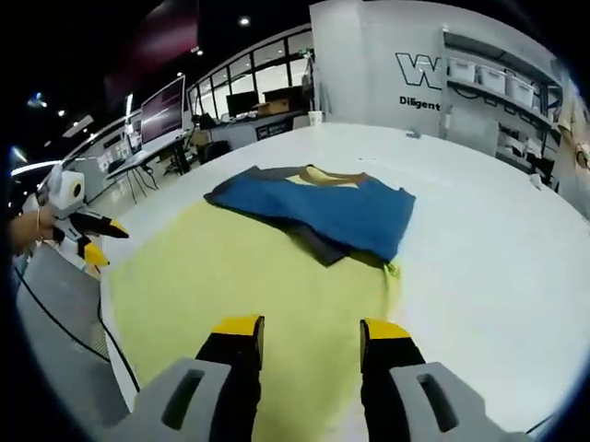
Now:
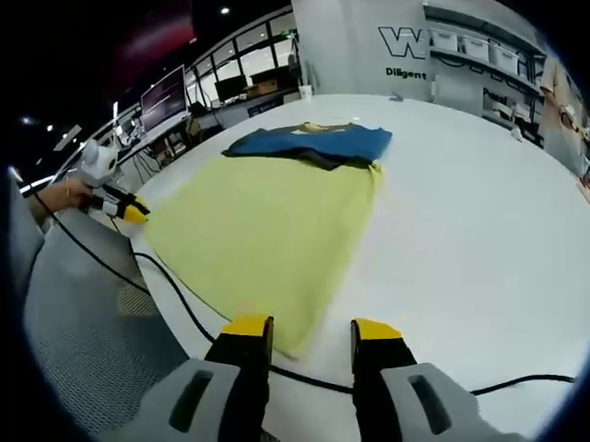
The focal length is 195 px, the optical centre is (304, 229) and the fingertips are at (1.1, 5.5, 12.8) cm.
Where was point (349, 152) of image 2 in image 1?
[359, 240]
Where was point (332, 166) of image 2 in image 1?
[332, 260]
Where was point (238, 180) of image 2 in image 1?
[214, 244]
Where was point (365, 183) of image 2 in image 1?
[376, 294]
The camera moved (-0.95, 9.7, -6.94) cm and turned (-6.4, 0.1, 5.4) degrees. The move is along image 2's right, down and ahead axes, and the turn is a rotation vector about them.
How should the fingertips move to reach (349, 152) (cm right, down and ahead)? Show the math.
In image 1: (359, 240)
Lens distortion: too large to triangulate
Depth by eye ≈ 27.1 cm
Right of the camera ≈ 6.7 cm
Down from the camera ≈ -11.7 cm
From the fingertips = (right, down, depth) − fingertips = (6.7, -11.7, 27.1) − (1.1, 5.5, 12.8) = (5.6, -17.2, 14.3) cm
If I closed now, would that point be between the fingertips? no
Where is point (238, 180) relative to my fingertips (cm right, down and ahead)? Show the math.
In image 1: (214, 244)
Lens distortion: too large to triangulate
Depth by eye ≈ 29.7 cm
Right of the camera ≈ -10.8 cm
Down from the camera ≈ -8.1 cm
From the fingertips = (right, down, depth) − fingertips = (-10.8, -8.1, 29.7) − (1.1, 5.5, 12.8) = (-11.9, -13.6, 16.9) cm
If I closed now, would that point be between the fingertips? no
